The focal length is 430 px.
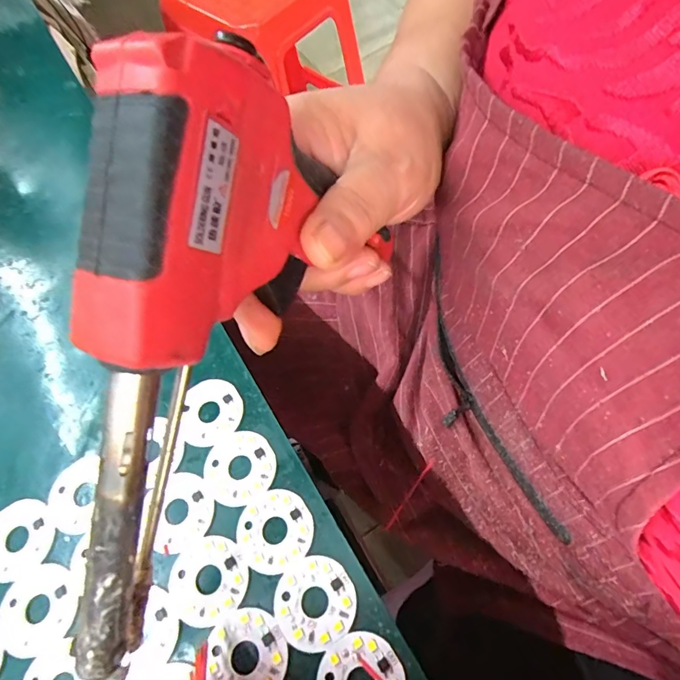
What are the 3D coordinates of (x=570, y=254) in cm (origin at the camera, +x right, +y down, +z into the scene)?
(7.8, -2.9, 13.9)

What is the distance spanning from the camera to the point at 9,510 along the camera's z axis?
0.644 feet

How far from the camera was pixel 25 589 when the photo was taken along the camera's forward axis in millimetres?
182

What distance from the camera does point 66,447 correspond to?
0.205 metres

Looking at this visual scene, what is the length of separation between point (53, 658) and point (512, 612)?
245mm

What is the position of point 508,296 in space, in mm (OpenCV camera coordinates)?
(68, -17, 167)

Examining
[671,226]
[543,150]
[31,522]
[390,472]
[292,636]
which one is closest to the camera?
[671,226]

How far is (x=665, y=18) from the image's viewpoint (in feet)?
0.369

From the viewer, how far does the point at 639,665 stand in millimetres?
207

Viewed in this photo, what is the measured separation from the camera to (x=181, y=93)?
0.330 feet

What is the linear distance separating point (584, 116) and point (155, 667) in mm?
246

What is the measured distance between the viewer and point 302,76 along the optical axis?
1.315 meters

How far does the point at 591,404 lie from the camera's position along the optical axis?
5.54 inches

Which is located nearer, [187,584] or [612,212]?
[612,212]

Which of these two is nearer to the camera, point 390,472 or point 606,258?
point 606,258

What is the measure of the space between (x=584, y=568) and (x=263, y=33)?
94.6 centimetres

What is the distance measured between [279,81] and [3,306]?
87.4 centimetres

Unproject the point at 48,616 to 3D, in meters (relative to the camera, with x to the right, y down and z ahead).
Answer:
(-0.115, 0.110, 0.177)

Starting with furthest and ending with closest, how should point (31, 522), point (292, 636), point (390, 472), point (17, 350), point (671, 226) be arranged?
point (390, 472) → point (17, 350) → point (31, 522) → point (292, 636) → point (671, 226)

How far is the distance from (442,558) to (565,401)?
18.2cm

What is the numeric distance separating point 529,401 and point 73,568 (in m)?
0.203

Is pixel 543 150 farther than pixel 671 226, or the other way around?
pixel 543 150

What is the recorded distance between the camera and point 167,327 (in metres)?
0.111
